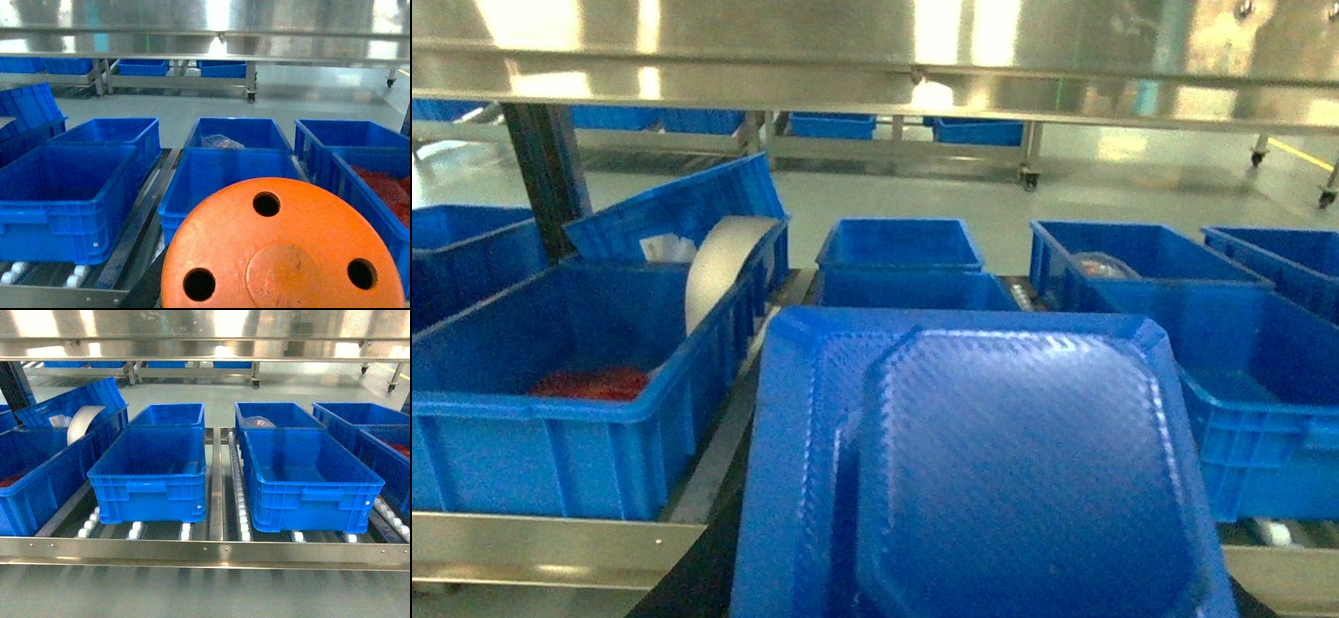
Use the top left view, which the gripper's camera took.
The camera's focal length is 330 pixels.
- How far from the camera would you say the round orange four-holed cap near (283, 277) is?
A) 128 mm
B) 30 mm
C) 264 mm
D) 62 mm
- D) 62 mm
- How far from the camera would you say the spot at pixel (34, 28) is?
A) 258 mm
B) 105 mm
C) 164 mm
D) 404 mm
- D) 404 mm
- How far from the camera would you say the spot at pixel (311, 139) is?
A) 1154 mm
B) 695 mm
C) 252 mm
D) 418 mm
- A) 1154 mm
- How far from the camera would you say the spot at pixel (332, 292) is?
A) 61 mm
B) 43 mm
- A) 61 mm
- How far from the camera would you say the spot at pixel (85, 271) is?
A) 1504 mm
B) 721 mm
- B) 721 mm
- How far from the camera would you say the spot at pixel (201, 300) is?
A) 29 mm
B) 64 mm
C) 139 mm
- B) 64 mm
